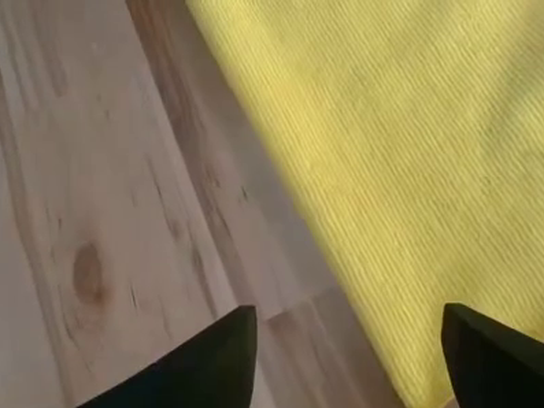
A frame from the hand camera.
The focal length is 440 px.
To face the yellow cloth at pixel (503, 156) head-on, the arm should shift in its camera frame up.
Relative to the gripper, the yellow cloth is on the right.
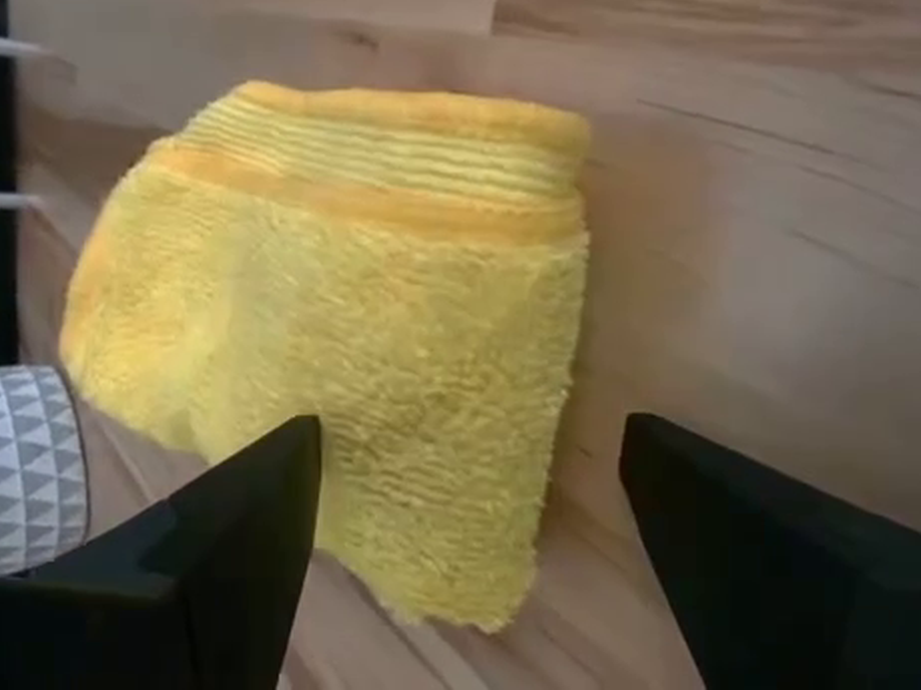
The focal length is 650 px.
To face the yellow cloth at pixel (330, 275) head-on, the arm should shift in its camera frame up.
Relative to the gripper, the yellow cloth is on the left.
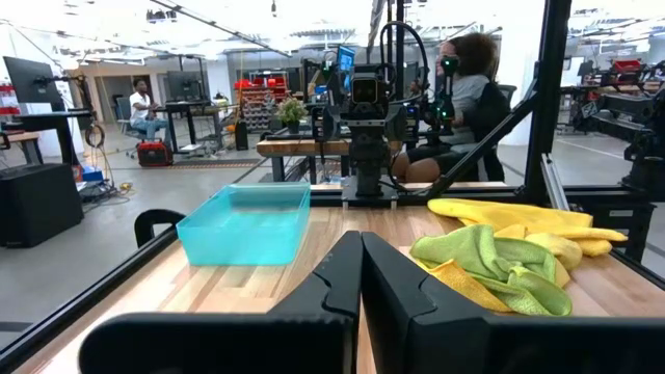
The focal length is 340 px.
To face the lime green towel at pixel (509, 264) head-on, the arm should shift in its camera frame down.
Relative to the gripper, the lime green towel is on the right.
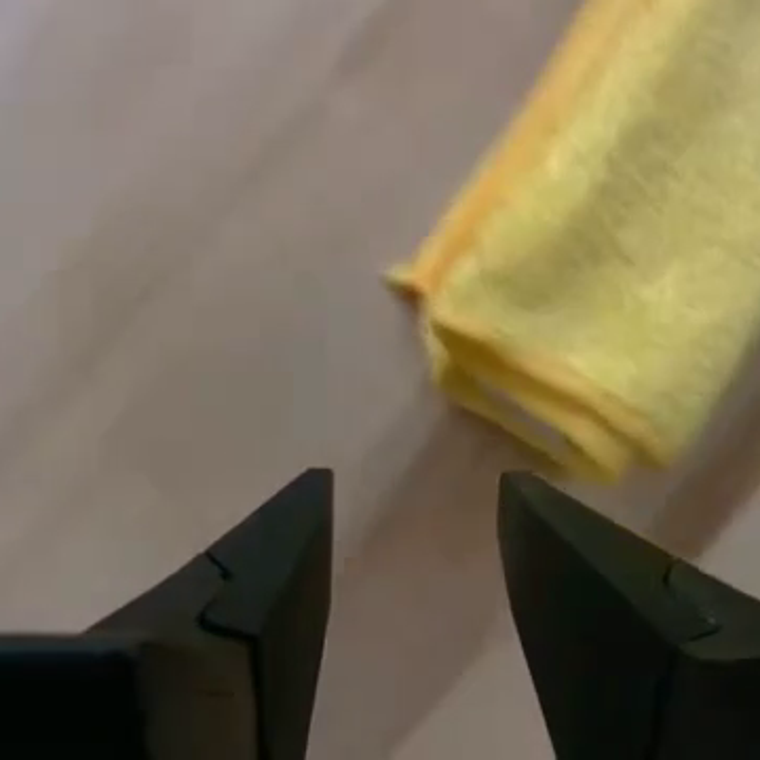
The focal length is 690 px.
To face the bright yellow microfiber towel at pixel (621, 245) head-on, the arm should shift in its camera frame up.
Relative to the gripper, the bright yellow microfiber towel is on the right.
